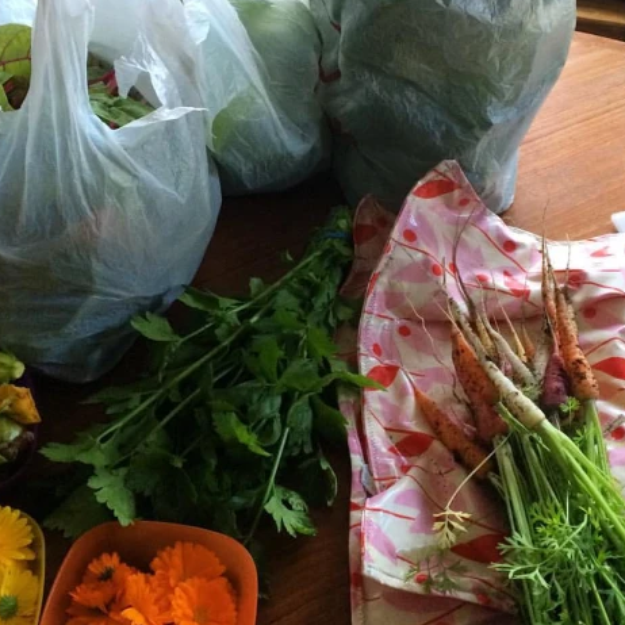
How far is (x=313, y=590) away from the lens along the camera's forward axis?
586mm

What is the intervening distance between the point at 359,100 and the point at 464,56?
12cm

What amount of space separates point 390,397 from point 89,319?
0.25 m

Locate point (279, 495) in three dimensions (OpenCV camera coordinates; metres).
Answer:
(-0.02, 0.13, 0.59)

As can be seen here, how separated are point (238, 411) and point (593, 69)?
0.63 m

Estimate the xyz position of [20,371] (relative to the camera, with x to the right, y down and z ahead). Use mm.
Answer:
(-224, 45, 610)

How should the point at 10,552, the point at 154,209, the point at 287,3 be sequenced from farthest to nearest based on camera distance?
1. the point at 287,3
2. the point at 154,209
3. the point at 10,552

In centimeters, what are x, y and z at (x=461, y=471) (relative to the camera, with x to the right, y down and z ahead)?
(12, 13, 64)

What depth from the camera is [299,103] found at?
0.77 metres

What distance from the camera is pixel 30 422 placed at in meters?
0.60

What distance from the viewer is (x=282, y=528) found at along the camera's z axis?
0.60 metres

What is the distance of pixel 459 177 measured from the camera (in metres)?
0.74

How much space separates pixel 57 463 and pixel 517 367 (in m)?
0.38

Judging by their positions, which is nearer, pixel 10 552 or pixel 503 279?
pixel 10 552

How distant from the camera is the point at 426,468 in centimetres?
64

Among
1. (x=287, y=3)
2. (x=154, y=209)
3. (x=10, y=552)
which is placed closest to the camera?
(x=10, y=552)

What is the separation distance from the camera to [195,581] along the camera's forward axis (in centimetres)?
52

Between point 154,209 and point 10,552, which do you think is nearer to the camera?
point 10,552

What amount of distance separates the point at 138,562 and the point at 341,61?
17.8 inches

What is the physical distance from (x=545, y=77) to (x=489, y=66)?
74 mm

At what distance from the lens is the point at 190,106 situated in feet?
2.14

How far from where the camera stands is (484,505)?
2.03 feet
